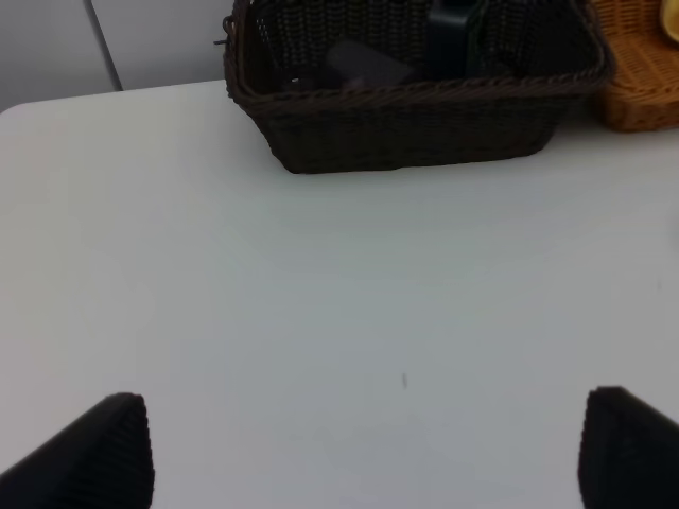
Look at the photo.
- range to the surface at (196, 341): 44.7 cm
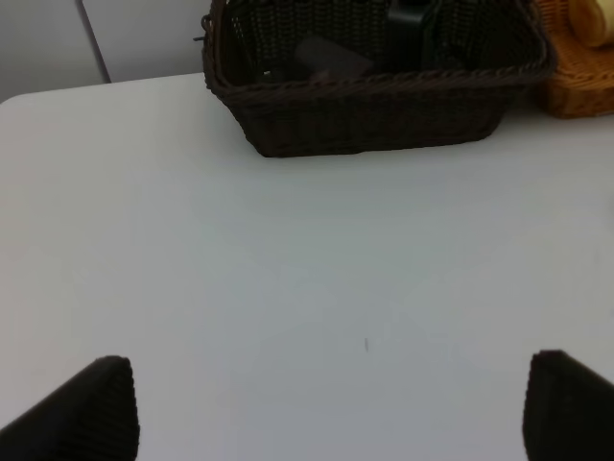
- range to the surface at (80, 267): 49.0 cm
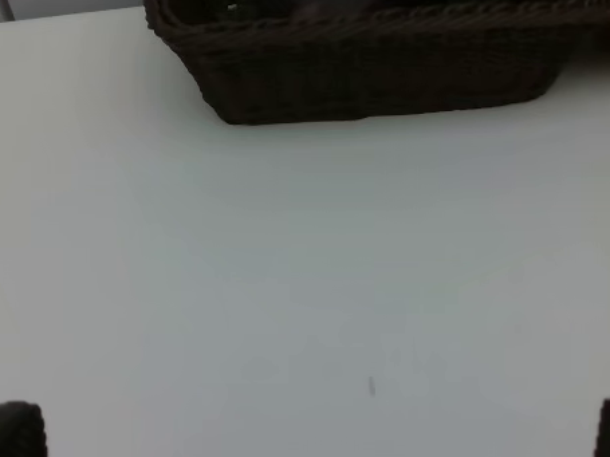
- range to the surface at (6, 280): 48.5 cm
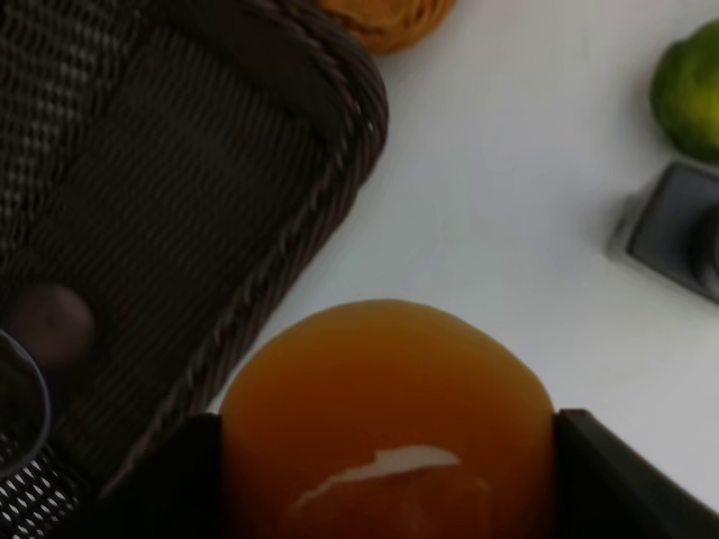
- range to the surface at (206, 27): 32.4 cm
